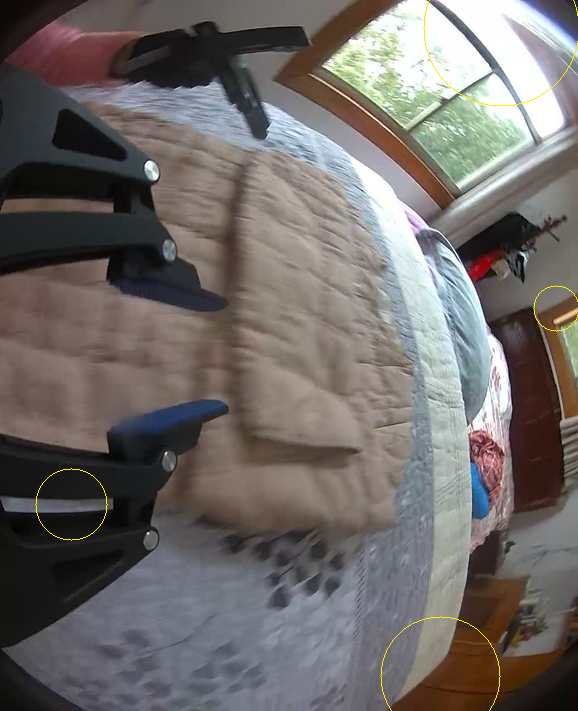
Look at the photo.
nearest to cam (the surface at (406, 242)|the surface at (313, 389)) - The surface at (313, 389)
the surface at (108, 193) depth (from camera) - 6.0 cm
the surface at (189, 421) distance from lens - 9.1 cm
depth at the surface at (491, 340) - 173.5 cm
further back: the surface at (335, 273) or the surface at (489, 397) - The surface at (489, 397)
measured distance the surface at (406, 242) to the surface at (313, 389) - 57.4 cm
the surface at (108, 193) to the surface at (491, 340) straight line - 238.9 cm
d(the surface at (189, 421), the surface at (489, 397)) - 200.6 cm
